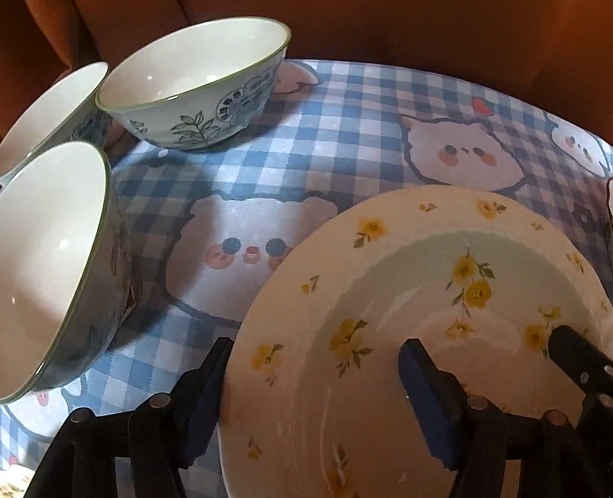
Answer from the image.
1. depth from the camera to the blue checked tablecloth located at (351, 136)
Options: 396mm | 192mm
192mm
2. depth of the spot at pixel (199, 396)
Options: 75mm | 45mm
75mm
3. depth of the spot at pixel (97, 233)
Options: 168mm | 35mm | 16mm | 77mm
77mm
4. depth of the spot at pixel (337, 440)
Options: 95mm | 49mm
95mm
